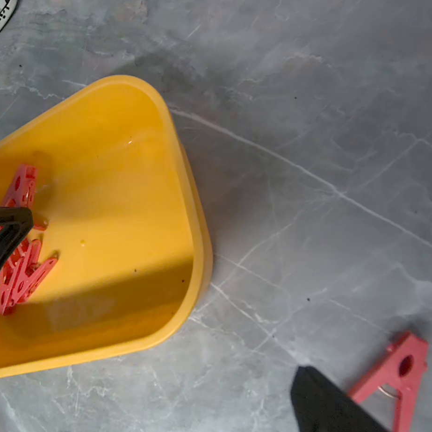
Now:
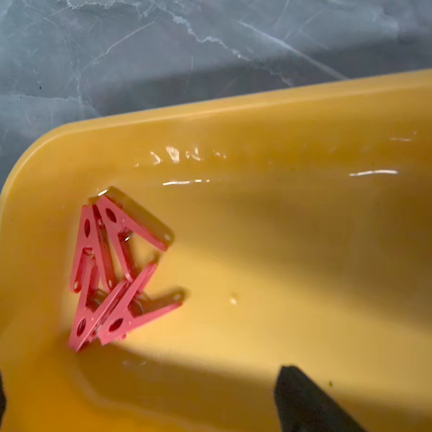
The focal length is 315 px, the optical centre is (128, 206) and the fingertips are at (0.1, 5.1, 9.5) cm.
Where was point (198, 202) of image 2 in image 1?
[57, 194]
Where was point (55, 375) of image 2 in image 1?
out of view
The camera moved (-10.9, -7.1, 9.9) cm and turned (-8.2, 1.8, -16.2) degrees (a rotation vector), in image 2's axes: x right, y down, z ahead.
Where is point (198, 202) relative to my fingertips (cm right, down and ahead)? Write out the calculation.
In image 1: (57, 194)
Lens distortion: small
Without the rotation = (57, 194) rotated by (8.2, -1.8, 16.2) degrees = (58, 127)
Disparity in x = 58 - 198 = -140 px
Pixels from centre = 58 - 128 = -70 px
Depth = (focal length * move right - pixels from centre * move ahead) / disparity = (315 * (-10.9) - (-70) * 9.9) / (-140) = (-3433.5 - (-693)) / (-140) = -2740.5 / (-140) = 19.6 cm
Right of the camera = (x - centre x) * depth / focal length = (198 - 128) * 19.6 / 315 = 4.4 cm
Down from the camera = (y - centre y) * depth / focal length = (202 - 206) * 19.6 / 315 = -0.2 cm
From the fingertips = (right, down, depth) - fingertips = (4.4, -0.2, 19.6) - (0.1, 5.1, 9.5) = (4.3, -5.3, 10.1) cm
Between the fingers? no
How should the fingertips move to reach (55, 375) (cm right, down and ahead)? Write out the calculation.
In image 1: out of view, so can't triangulate
Estimated depth ≈ 19.0 cm
Right of the camera ≈ -4.4 cm
Down from the camera ≈ 9.6 cm
From the fingertips = (right, down, depth) - fingertips = (-4.4, 9.6, 19.0) - (0.1, 5.1, 9.5) = (-4.5, 4.5, 9.5) cm
Between the fingers? no
